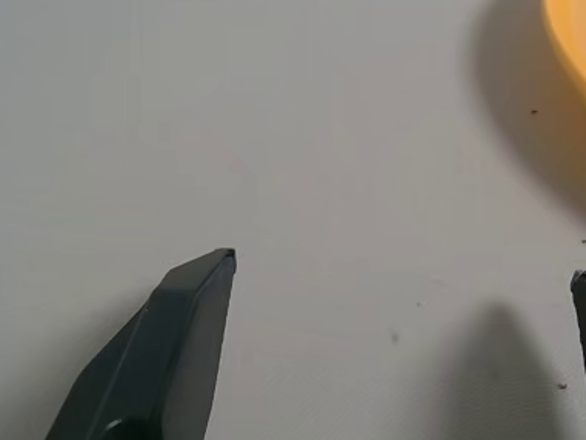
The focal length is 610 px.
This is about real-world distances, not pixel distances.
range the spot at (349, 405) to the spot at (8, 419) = 77 millimetres.
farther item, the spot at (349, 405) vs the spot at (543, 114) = The spot at (543, 114).
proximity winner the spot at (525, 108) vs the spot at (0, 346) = The spot at (0, 346).
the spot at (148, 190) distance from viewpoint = 183 millimetres.
